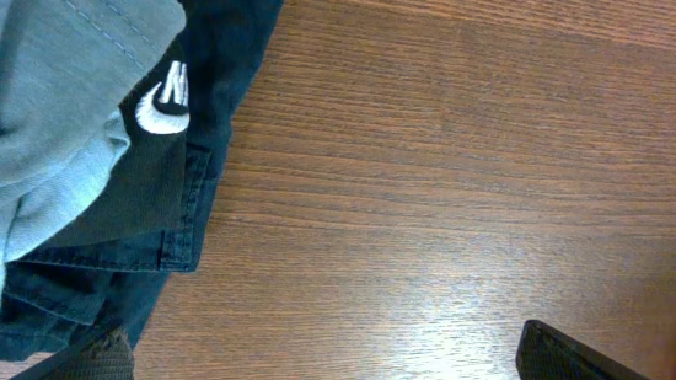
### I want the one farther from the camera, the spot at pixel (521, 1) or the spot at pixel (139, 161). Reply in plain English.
the spot at pixel (521, 1)

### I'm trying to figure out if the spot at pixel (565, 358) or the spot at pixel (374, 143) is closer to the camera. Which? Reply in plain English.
The spot at pixel (565, 358) is closer.

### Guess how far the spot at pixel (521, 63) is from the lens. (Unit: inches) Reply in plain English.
8.0 inches, roughly.

